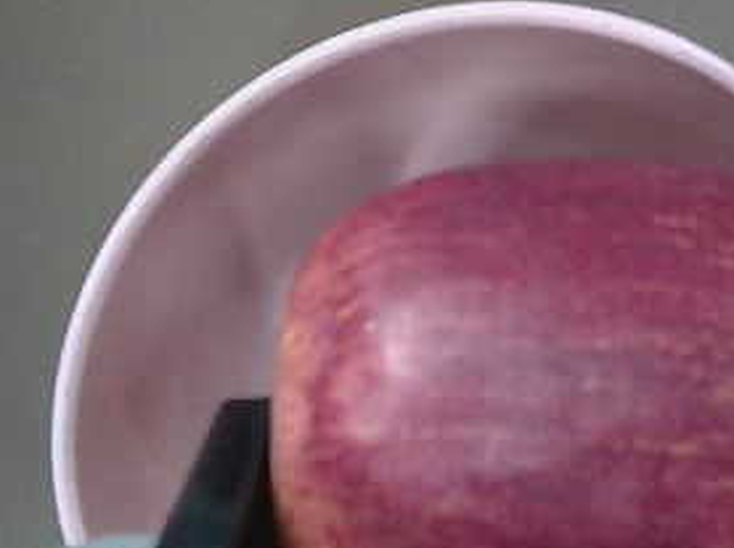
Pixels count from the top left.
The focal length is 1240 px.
(1) What depth would a depth sensor at the camera report for point column 367, row 162? I need it in inches.
Solution: 8.0
(2) Find the distance between point column 539, row 56 and the camera. I need it in inches.
Solution: 7.0
(3) how far apart point column 547, row 525 and point column 367, row 162
I need it in inches.
Solution: 3.6
